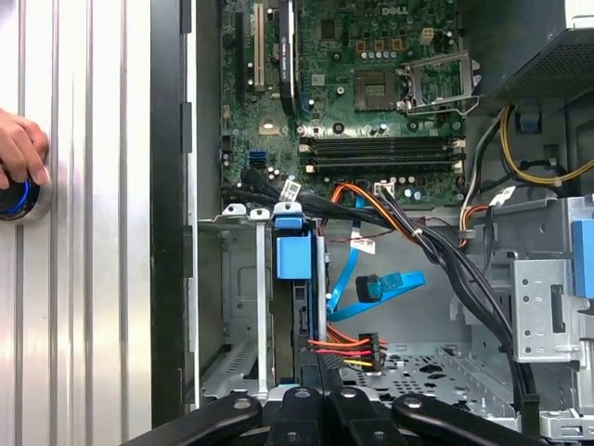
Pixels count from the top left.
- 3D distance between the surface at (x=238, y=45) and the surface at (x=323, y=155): 5.8 inches.
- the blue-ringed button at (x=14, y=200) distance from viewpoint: 14.7 inches.
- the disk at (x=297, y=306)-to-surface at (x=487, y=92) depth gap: 3.8 inches.
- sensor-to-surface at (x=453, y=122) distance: 14.5 inches.
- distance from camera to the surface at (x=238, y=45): 15.0 inches.
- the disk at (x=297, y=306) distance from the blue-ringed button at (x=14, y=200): 13.0 inches.
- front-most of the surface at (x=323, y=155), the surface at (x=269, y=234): The surface at (x=269, y=234).
